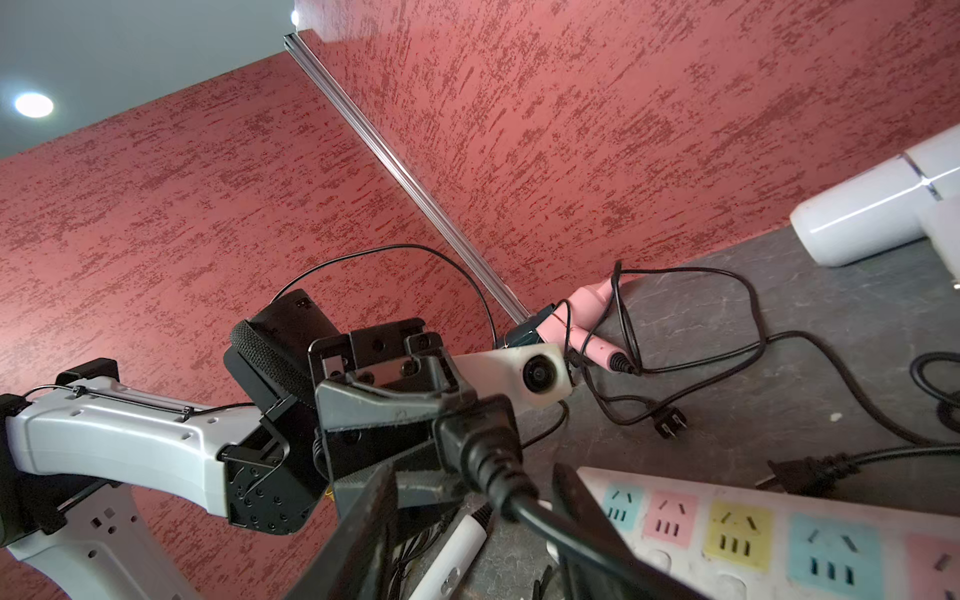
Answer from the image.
[request] Left or right: where is the black plug at (668, 419) relative to the jaws?
[reply] right
[request] lateral delta fingertips to the power strip at (751, 544)
Give it in millimetres.
[reply] right by 158
